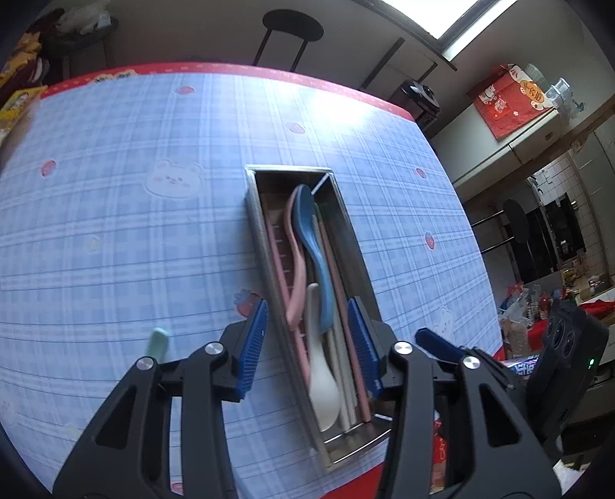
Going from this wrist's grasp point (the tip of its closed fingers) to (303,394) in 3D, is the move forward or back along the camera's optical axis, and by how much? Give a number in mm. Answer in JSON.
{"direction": "forward", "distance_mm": 22}

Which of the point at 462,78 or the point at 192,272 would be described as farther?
the point at 462,78

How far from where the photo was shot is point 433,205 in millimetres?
395

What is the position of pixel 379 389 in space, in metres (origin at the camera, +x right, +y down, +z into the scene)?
(0.022, 0.045, 0.061)

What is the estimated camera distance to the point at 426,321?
0.284m

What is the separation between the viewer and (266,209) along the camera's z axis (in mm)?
239

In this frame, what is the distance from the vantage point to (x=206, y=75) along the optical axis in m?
0.284

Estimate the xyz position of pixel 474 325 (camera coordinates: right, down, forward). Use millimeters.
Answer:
(301, 143, 333)

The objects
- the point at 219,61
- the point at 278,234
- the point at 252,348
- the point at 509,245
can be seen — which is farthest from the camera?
the point at 509,245

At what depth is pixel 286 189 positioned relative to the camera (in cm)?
24.7

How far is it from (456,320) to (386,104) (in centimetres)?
50.9

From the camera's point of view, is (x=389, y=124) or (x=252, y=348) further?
(x=389, y=124)

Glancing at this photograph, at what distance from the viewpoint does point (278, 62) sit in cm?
88.0

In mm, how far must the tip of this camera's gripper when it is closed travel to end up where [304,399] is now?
85

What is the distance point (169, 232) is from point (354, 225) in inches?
8.21

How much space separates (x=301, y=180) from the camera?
243 millimetres

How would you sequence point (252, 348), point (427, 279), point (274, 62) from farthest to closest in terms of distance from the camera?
point (274, 62) → point (427, 279) → point (252, 348)

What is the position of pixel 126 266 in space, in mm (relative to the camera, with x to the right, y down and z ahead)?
(-159, 18, 163)

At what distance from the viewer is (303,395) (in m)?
0.153

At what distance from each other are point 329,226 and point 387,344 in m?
0.183

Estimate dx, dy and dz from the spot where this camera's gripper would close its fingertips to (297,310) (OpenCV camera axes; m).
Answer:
(-0.008, 0.020, 0.066)

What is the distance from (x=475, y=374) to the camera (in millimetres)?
55

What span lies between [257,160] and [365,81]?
1322 millimetres

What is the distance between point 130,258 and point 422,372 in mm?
222

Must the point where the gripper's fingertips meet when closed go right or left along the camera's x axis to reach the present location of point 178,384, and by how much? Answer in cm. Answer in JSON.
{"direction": "left", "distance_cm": 4.3}

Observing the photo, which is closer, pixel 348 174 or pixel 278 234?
pixel 278 234

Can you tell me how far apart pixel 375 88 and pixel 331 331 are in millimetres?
1512
